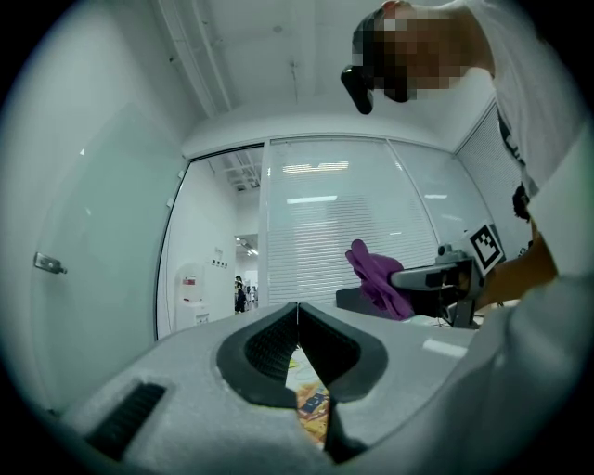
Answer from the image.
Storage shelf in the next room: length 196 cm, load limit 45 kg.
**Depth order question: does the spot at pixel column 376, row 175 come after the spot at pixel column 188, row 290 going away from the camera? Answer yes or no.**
no

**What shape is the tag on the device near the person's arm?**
The tag is square.

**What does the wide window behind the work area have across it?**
Horizontal stripes, like blinds

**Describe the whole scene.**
A wide-angle view from a gripper shows a bright white room with glass panels and a doorway leading to another space. A person in a light top leans in from the right, with a hand-held device near a purple cloth. The gripper's dark jaws are in the foreground, with something colourful visible between them.

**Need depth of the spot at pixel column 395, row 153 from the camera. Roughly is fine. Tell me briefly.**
The depth is 111 cm.

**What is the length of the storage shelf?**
196 cm

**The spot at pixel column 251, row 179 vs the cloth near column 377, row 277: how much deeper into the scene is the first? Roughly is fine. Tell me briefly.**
The spot at pixel column 251, row 179 is 276 cm farther back.

